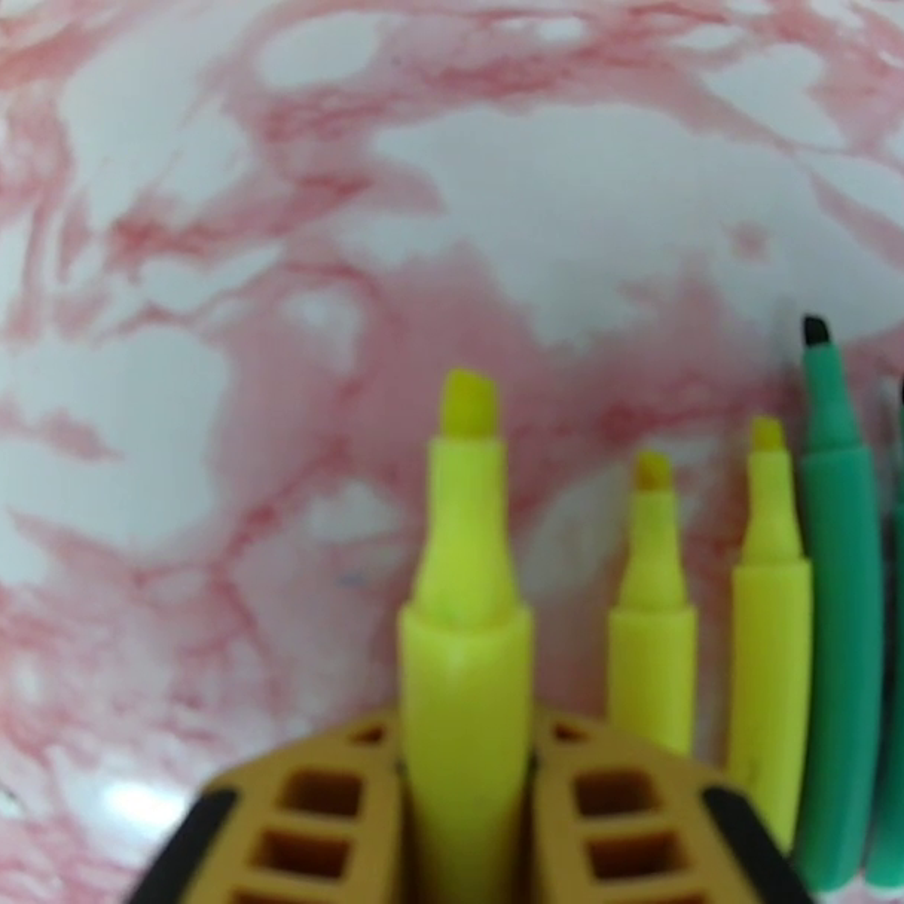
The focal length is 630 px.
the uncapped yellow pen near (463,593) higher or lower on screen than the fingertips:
higher
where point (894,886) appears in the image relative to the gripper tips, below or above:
below
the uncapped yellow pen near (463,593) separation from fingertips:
1.6 in
